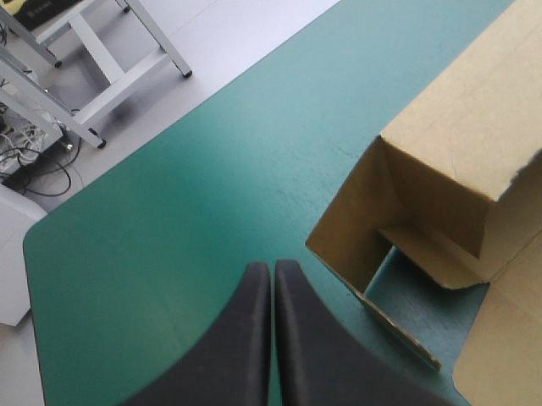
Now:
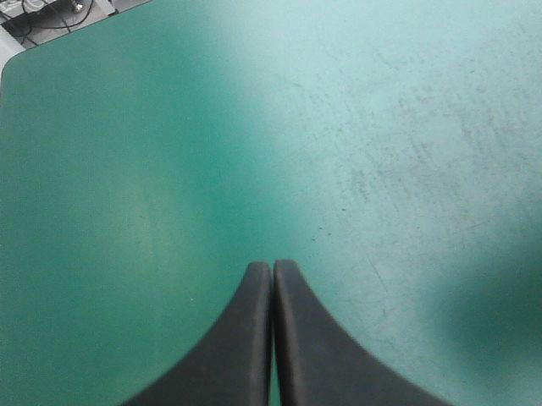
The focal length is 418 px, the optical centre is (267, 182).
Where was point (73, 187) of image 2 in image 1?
[109, 336]
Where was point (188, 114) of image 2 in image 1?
[194, 241]
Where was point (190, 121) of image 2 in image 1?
[198, 247]
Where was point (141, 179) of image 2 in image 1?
[168, 313]
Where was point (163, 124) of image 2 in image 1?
[175, 256]
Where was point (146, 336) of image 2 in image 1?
out of view
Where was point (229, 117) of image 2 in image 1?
[229, 235]
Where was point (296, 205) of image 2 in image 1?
hidden
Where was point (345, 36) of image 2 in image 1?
[307, 140]
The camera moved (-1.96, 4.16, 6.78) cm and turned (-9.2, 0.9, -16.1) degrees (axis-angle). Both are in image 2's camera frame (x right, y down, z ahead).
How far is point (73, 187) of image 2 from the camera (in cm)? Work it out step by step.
Same point in image 1: (109, 336)
Lens distortion: small
Corrected for the turn = (109, 336) rotated by (9.2, -0.9, 16.1) degrees = (81, 217)
Parallax in y = 217 - 187 = 30 px
Pixels from centre = 217 - 182 = 35 px
Depth = (focal length × move down - pixels from centre × move ahead) / parallax = (418 × 4.16 - 35 × 6.78) / 30 = (1738.88 - 237.3) / 30 = 1501.58 / 30 = 50.1 cm
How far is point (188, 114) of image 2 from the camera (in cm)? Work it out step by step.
Same point in image 1: (194, 241)
Lens distortion: small
Corrected for the turn = (194, 241) rotated by (9.2, -0.9, 16.1) degrees = (184, 151)
Parallax in y = 151 - 114 = 37 px
Pixels from centre = 151 - 182 = -31 px
Depth = (focal length × move down - pixels from centre × move ahead) / parallax = (418 × 4.16 - (-31) × 6.78) / 37 = (1738.88 - (-210.18)) / 37 = 1949.06 / 37 = 52.7 cm
